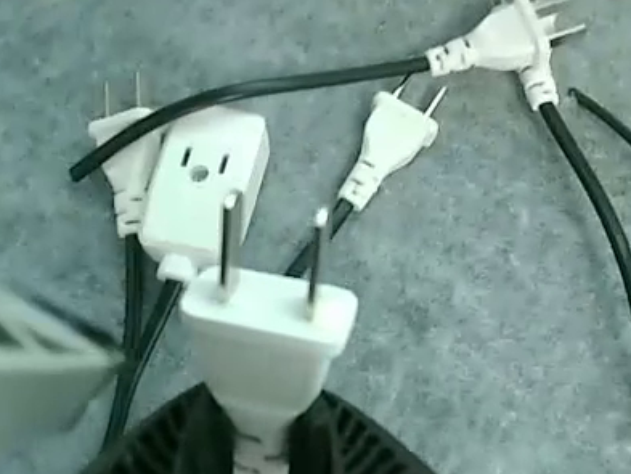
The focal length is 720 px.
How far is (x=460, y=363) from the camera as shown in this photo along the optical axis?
8.72 inches

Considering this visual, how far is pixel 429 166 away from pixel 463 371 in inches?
2.77

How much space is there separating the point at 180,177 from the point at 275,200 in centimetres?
3.5

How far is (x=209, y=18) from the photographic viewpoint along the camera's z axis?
0.863ft

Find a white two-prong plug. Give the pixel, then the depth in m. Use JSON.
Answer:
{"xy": [264, 328], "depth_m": 0.091}

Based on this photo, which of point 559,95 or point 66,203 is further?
point 559,95

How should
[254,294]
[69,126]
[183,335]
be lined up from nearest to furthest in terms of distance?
[254,294] → [183,335] → [69,126]

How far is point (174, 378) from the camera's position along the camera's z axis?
21.6 centimetres

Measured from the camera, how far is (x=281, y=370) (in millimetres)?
98

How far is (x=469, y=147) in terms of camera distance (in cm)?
25.0

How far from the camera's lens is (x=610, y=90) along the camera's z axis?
0.858 ft

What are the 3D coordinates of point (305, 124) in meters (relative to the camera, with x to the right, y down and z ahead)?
(-0.003, -0.038, 0.250)

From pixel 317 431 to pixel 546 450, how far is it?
127 millimetres

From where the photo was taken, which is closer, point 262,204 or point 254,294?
point 254,294

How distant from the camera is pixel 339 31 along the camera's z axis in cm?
26.4

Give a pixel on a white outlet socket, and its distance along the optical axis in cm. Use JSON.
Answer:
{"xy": [201, 185], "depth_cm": 21.7}

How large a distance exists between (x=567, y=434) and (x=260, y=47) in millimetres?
164

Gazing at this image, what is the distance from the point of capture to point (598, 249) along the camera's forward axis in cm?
23.8

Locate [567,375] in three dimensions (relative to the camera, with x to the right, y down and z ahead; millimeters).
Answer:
(78, 43, 222)
